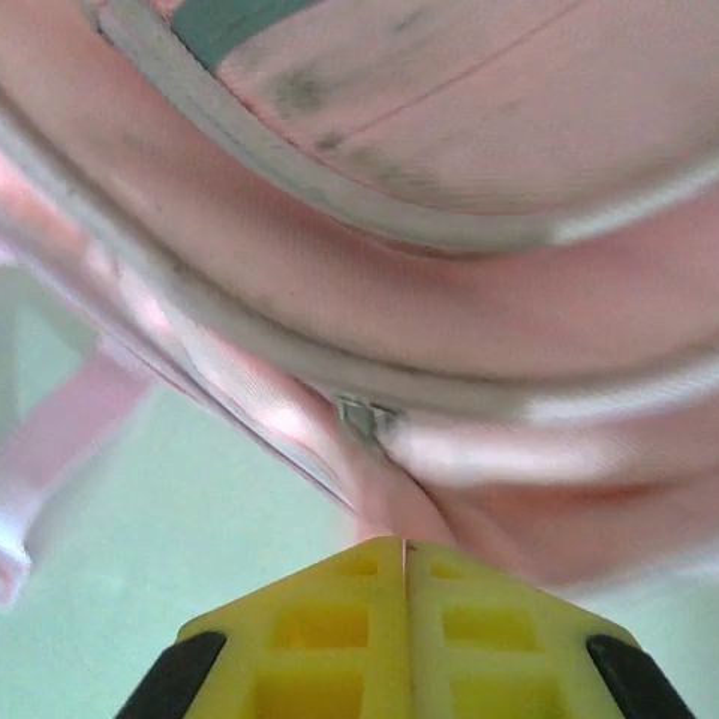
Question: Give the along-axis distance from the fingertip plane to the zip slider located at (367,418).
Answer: That'd be 6.3 centimeters.

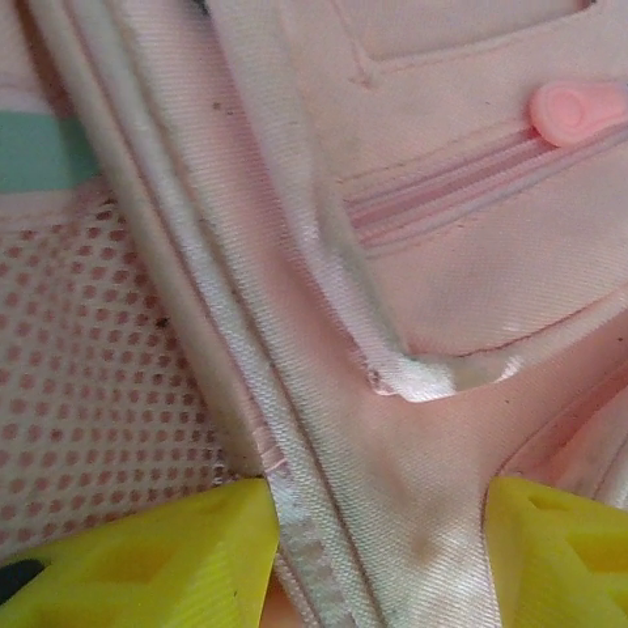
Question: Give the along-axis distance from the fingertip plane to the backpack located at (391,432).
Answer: That'd be 0.9 centimeters.

